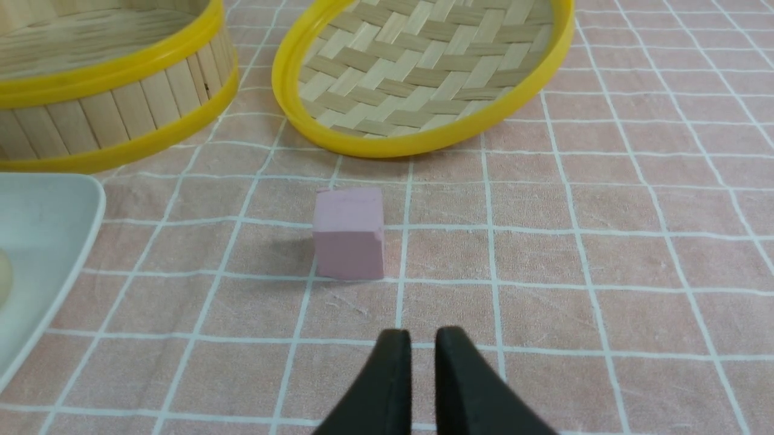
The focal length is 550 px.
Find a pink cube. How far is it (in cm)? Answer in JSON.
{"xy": [349, 232], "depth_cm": 26.6}
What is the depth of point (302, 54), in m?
0.45
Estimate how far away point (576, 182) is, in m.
0.34
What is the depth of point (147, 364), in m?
0.26
